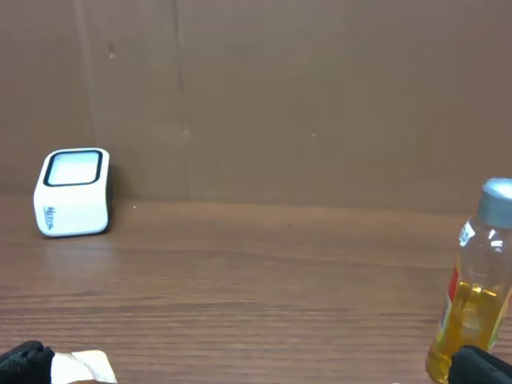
[request] Suppose a bug flipped the camera feed horizontally. Would the scanner at (72, 193) then show up to the left or right of the bottle at (480, 281)?
(A) left
(B) right
[reply] B
[request] If the items were numbered upward starting from the bottom of the picture, which of the bottle at (480, 281) or the scanner at (72, 193) gets the smaller number?
(A) the scanner
(B) the bottle
[reply] B
[request] Would 'it's to the left of the bottle at (480, 281)' be a correct hint for locating the scanner at (72, 193) in this photo?
(A) no
(B) yes
[reply] B
[request] Would a student be correct in claiming the camera is closer to the scanner at (72, 193) than to the bottle at (480, 281)?
(A) yes
(B) no
[reply] B
